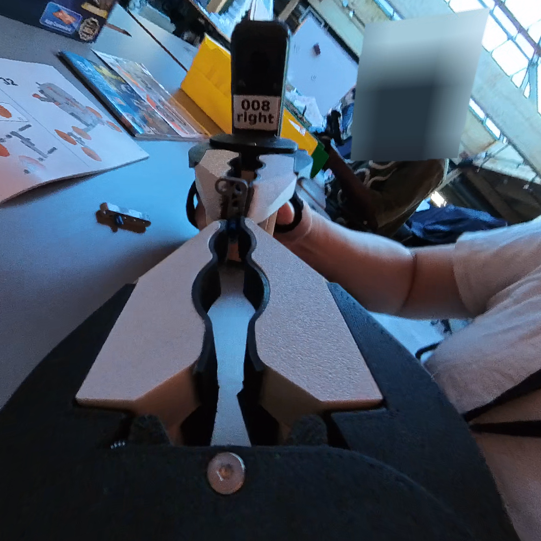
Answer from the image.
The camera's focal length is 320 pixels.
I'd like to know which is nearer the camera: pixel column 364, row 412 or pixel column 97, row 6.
pixel column 364, row 412

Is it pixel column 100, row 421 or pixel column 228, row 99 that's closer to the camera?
pixel column 100, row 421

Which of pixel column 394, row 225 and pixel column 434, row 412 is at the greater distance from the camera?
pixel column 394, row 225

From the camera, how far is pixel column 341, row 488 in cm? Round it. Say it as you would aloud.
five centimetres

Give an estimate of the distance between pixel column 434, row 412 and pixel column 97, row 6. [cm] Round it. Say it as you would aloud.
fifty-one centimetres

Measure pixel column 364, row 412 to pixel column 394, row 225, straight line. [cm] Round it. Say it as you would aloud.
one hundred twenty-three centimetres

